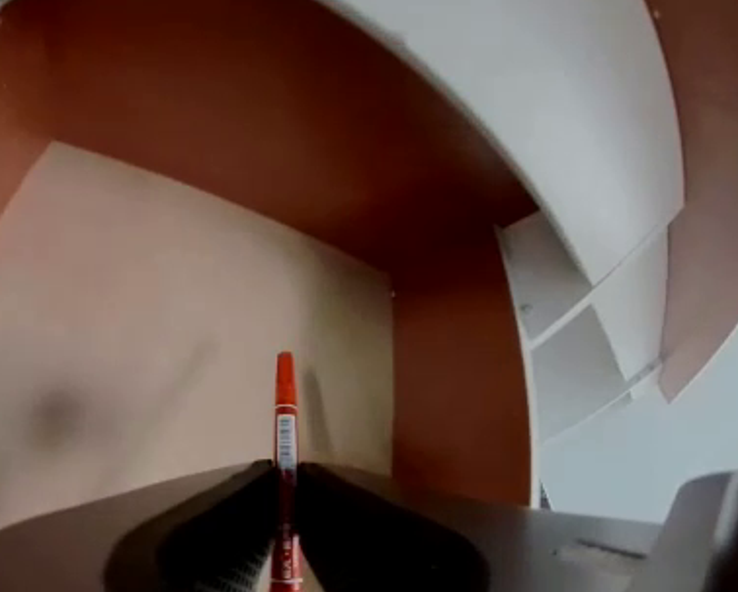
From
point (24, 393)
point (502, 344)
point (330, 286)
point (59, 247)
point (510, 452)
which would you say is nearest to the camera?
point (24, 393)

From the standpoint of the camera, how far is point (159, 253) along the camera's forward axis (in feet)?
0.422

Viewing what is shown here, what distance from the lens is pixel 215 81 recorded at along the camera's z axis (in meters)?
0.107

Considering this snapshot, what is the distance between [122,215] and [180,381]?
0.097m

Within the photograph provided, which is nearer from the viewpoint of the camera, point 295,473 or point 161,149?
point 295,473

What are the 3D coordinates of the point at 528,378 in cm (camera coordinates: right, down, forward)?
(9.2, 4.4, 16.3)

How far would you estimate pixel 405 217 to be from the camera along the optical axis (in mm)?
203

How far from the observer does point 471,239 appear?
218 millimetres

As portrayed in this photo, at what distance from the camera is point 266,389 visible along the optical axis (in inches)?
5.80

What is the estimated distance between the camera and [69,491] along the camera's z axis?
0.065 m

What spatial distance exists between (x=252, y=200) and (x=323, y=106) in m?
0.074

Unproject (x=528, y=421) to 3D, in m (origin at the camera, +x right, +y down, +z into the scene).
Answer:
(0.090, 0.065, 0.153)

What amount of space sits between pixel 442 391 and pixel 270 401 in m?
0.112

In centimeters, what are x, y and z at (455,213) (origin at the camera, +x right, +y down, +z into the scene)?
(5.9, -5.5, 20.2)

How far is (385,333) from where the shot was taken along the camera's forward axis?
22.9 centimetres

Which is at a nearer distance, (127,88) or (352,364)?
(127,88)

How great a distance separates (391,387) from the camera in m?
0.215

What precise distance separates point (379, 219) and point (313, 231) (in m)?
0.046

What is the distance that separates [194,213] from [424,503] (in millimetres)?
175

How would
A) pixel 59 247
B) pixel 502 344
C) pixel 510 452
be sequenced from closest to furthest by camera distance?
pixel 59 247 < pixel 510 452 < pixel 502 344

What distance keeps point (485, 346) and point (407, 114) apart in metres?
0.136

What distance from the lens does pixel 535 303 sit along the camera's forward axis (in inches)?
7.04

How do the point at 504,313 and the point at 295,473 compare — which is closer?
the point at 295,473
